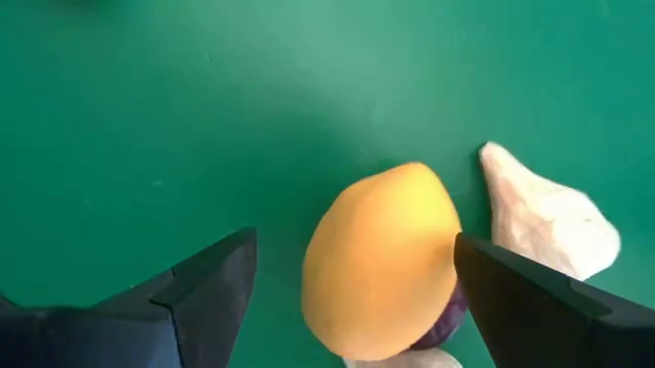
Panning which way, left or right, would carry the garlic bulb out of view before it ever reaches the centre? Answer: left
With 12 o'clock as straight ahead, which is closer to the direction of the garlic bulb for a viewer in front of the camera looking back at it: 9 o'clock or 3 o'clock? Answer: 9 o'clock
